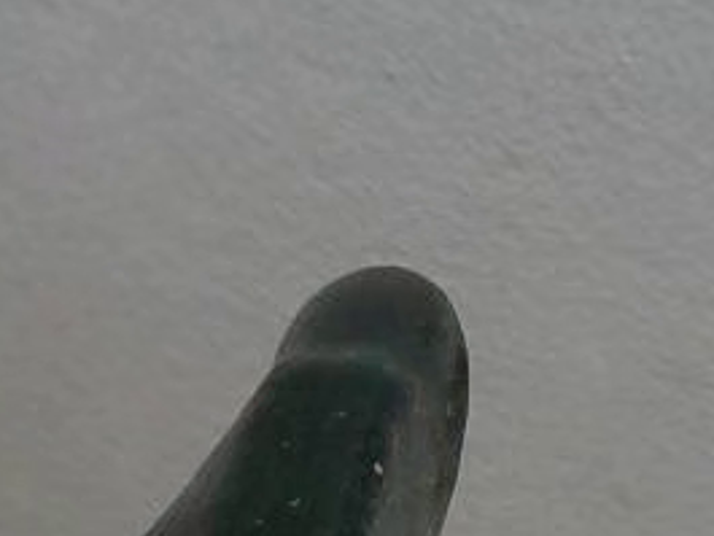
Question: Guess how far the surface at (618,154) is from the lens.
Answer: 23.2 cm, roughly.

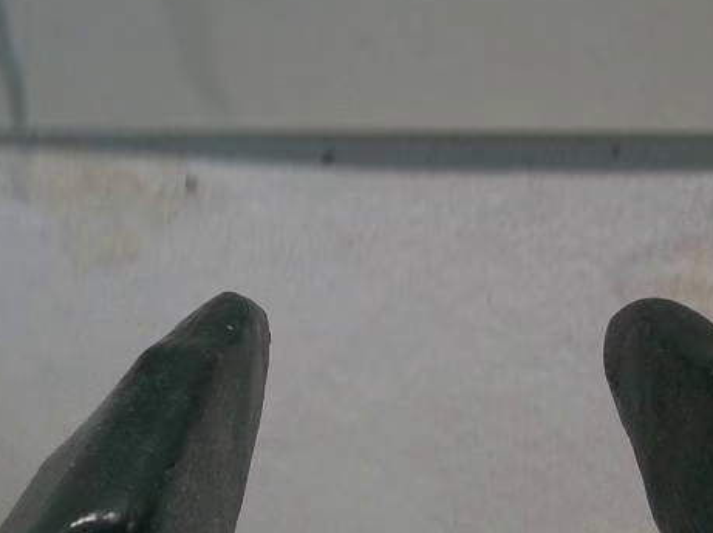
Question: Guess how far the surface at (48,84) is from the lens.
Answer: 24.1 cm, roughly.

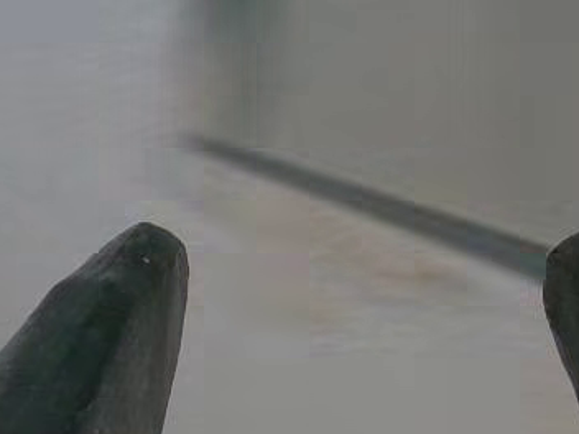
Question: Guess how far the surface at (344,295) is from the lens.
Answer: 21.9 cm, roughly.

